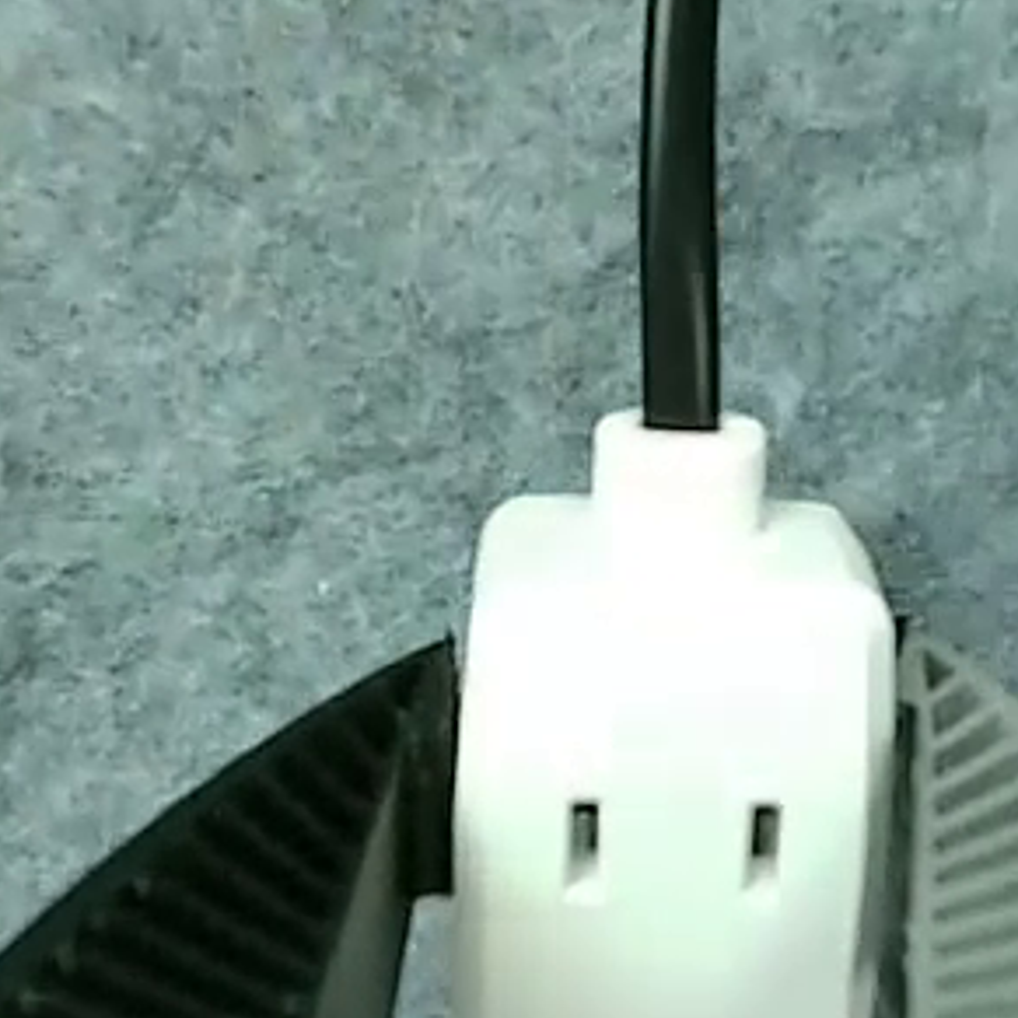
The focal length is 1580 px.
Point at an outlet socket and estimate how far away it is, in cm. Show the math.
Pixel: (673, 834)
Opposite edges: (455, 790), (887, 821)
Apparent size = √((887 - 455)² + (821 - 790)²) = 433 px
Physical size ≈ 3.0 cm
Depth = focal length · physical size / apparent size = 1580 · 3.0 / 433 = 10.9 cm
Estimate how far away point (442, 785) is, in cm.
12.2
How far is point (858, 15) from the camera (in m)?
0.13
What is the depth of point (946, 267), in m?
0.14
